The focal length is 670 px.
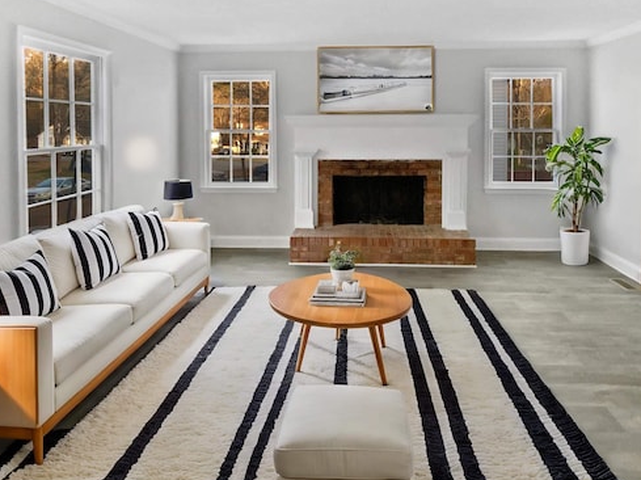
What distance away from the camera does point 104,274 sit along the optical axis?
196 inches

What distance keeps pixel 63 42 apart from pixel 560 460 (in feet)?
15.6

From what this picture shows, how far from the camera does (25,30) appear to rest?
16.0ft

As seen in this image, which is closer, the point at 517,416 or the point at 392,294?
the point at 517,416

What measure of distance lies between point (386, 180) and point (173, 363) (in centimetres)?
477

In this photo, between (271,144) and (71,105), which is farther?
(271,144)

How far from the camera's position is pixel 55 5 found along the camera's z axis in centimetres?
537

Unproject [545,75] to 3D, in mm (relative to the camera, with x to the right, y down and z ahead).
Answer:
(2822, -2059, 8229)

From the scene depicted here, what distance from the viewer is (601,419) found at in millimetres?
3554

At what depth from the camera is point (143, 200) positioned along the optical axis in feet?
24.2

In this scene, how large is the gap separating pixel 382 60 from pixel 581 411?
5.61m

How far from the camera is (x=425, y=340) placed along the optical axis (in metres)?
4.91

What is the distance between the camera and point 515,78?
8.28 m

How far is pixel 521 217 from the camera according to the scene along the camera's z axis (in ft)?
27.7

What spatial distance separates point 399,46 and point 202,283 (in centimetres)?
399

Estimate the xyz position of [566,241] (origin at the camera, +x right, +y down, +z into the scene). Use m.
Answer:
(2.85, 0.02, 7.63)

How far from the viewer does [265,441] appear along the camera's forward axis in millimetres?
3343

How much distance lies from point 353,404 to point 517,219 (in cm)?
623

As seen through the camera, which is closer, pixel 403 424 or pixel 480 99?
pixel 403 424

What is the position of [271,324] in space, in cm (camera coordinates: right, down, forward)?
(-38, 66, 530)

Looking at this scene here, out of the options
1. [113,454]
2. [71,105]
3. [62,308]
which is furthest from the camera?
[71,105]

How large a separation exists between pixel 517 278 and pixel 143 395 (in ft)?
14.4

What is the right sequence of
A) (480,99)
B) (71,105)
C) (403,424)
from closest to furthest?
(403,424) < (71,105) < (480,99)
